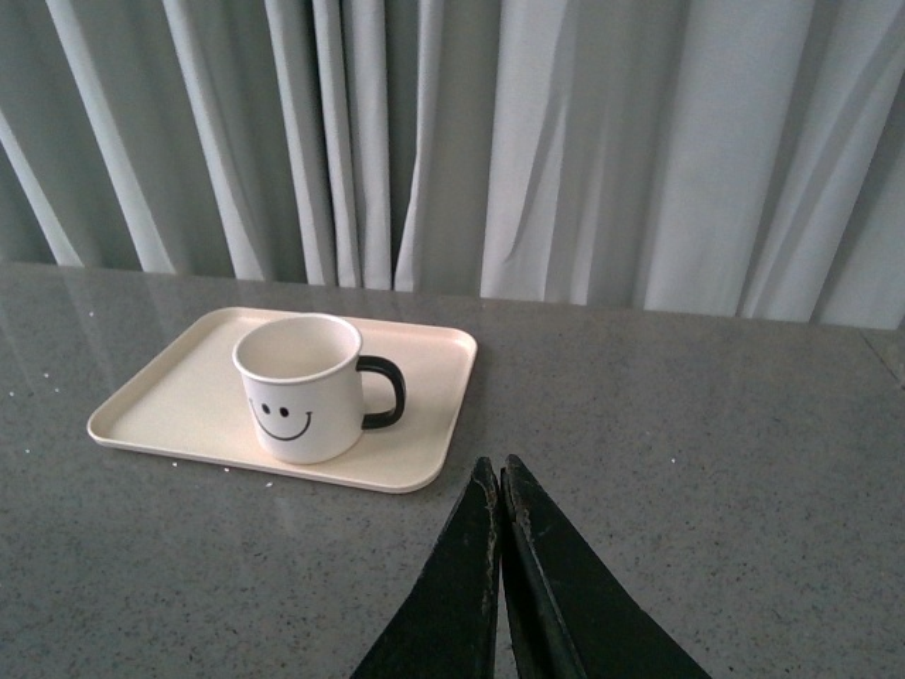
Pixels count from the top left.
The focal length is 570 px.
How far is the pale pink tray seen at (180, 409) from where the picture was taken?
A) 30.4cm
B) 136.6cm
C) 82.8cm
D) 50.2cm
D) 50.2cm
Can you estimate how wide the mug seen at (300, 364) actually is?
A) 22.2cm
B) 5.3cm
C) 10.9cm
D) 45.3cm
C) 10.9cm
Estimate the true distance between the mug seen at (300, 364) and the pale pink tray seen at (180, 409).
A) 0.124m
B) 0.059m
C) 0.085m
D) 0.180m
A) 0.124m
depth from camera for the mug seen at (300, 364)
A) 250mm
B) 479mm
B) 479mm
